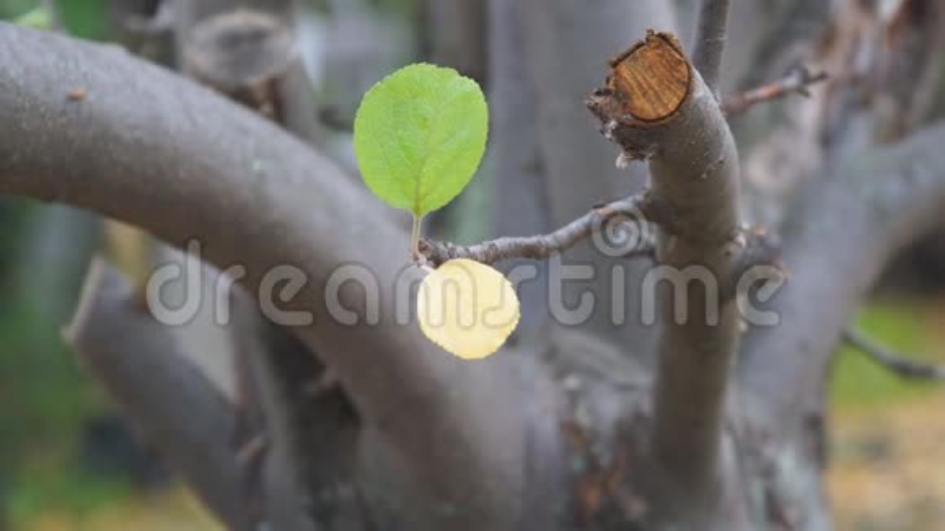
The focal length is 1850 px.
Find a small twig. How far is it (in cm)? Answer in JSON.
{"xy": [551, 240], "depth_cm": 59.1}
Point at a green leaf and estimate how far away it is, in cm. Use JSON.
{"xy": [421, 137], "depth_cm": 52.7}
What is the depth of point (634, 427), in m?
0.85
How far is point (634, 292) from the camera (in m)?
0.88
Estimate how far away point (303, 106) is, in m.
0.86
